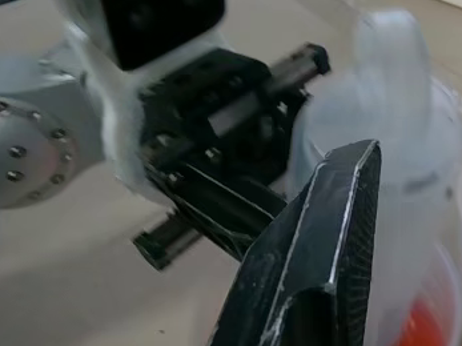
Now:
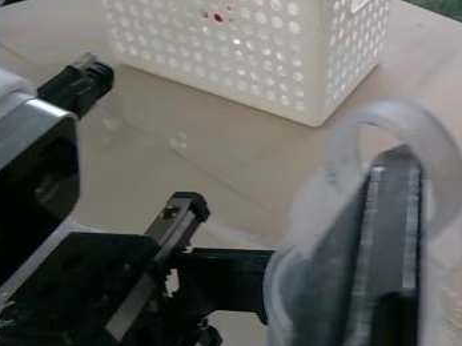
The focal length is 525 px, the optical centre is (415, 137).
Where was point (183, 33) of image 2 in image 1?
out of view
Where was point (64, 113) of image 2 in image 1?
moved
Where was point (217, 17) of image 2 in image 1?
out of view
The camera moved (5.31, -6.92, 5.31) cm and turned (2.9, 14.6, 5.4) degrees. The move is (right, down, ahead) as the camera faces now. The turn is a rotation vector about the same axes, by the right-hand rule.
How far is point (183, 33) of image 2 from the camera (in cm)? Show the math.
In image 1: out of view, so can't triangulate
Depth by eye ≈ 43.7 cm
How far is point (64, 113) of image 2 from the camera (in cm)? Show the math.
In image 1: it moved, so can't triangulate
Depth by eye ≈ 13.7 cm
